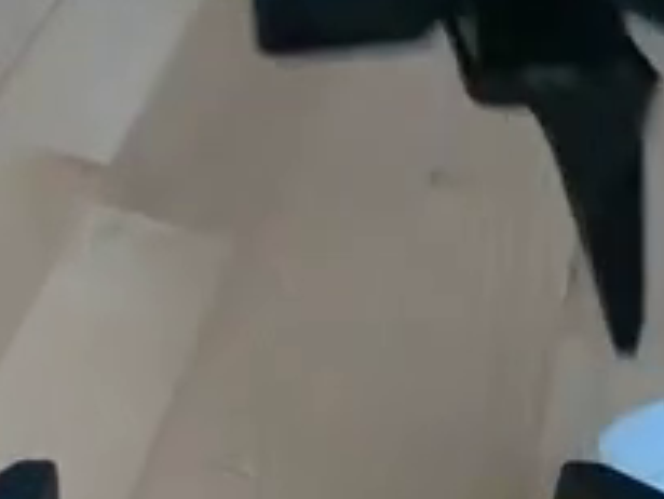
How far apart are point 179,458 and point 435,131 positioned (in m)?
0.156

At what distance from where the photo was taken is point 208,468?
28.2 centimetres

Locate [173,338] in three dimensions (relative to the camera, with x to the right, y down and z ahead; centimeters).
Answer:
(-4.8, 2.6, 30.7)

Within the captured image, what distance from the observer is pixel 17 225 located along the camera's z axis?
32.5 cm

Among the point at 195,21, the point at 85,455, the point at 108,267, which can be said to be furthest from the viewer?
the point at 195,21

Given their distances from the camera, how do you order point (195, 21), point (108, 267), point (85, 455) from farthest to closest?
1. point (195, 21)
2. point (108, 267)
3. point (85, 455)

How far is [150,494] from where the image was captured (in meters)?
0.274

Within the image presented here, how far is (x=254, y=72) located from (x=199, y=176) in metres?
0.055

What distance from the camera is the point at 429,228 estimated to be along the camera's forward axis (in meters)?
0.347

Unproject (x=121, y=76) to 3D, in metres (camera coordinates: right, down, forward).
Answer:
(-0.076, -0.062, 0.375)

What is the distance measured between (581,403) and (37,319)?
6.34 inches

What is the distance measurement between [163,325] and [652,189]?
0.567ft

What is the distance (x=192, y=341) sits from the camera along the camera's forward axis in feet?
1.008

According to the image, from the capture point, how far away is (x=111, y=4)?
398 mm

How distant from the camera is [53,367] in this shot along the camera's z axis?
0.294 m

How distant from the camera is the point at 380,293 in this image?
329 millimetres

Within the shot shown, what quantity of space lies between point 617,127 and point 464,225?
15.1 centimetres

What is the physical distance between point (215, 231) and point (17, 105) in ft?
0.287

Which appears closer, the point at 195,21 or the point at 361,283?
the point at 361,283

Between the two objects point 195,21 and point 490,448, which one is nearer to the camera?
point 490,448

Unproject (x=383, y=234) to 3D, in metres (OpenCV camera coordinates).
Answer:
(0.015, -0.004, 0.344)

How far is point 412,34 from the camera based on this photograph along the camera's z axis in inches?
7.42
